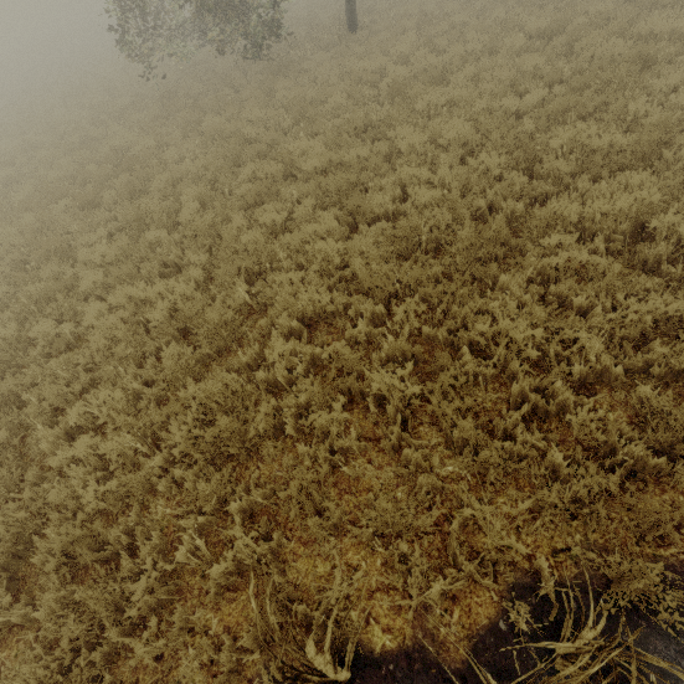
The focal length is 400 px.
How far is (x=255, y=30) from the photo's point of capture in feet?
40.7

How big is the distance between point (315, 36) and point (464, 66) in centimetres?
774

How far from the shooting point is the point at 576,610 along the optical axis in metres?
3.14

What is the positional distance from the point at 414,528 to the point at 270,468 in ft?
5.46

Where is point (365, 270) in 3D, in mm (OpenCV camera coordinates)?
(322, -1021, 5625)

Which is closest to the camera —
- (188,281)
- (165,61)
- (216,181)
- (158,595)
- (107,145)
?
(158,595)

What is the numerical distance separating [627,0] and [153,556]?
52.8 feet

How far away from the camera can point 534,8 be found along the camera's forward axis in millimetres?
11048

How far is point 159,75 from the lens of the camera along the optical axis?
62.2 ft

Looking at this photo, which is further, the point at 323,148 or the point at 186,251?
the point at 323,148

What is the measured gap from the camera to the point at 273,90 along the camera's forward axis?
12492mm

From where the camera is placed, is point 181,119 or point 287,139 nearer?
point 287,139

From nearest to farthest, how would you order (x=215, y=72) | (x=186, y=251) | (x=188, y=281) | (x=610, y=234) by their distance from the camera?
(x=610, y=234) < (x=188, y=281) < (x=186, y=251) < (x=215, y=72)

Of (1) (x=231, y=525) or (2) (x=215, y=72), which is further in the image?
(2) (x=215, y=72)

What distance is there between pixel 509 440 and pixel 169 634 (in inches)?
140

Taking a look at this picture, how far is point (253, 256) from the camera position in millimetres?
6307

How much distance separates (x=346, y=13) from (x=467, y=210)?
1302 centimetres

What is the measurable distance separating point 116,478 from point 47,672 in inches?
66.4

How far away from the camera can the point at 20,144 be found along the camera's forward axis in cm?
1665

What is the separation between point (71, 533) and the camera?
12.6 ft

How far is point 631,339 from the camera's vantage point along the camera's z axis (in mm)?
4435

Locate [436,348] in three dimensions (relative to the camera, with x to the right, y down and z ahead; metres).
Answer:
(1.16, 0.07, 5.02)

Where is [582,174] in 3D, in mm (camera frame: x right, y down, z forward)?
(3791, -2655, 6450)
